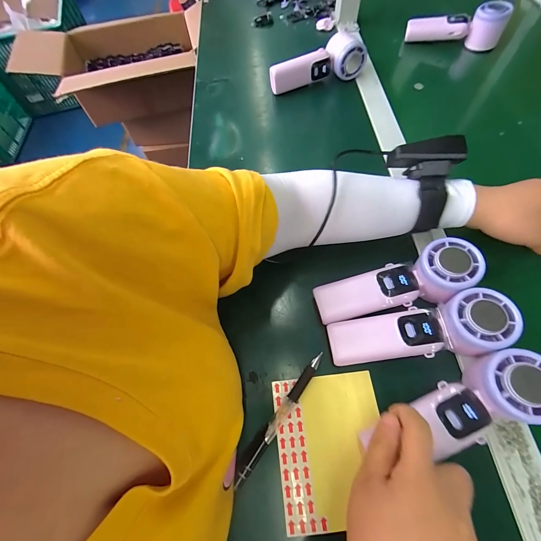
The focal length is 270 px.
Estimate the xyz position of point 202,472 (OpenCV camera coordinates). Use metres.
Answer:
(-0.049, 0.144, 0.195)

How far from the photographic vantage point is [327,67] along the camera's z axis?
18.82 inches

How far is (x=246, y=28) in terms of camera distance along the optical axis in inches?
24.45

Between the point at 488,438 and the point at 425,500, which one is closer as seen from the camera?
the point at 425,500

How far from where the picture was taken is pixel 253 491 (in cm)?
31.2

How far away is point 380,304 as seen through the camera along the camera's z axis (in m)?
0.28

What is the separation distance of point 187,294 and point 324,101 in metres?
0.48

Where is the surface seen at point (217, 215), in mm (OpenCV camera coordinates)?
(-40, -42, 207)

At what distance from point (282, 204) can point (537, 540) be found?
1.168 ft

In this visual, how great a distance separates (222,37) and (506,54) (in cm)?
70.4

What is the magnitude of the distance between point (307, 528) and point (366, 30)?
800 millimetres

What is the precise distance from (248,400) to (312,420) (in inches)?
2.66

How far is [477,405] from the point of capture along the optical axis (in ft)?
0.76

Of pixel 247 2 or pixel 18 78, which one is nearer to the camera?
pixel 247 2

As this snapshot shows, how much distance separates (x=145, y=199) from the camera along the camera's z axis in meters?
0.17

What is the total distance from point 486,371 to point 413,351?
5.6 centimetres

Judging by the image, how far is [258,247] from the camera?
0.23 metres

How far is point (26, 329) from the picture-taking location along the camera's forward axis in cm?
13.4

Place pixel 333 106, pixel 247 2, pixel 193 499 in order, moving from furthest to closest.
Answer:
pixel 247 2, pixel 333 106, pixel 193 499

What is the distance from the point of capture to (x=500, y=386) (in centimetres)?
22.7

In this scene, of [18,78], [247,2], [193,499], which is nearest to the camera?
[193,499]

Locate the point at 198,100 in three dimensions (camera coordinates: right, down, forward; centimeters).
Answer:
(-13.1, -30.8, 49.6)

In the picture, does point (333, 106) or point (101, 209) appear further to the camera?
point (333, 106)
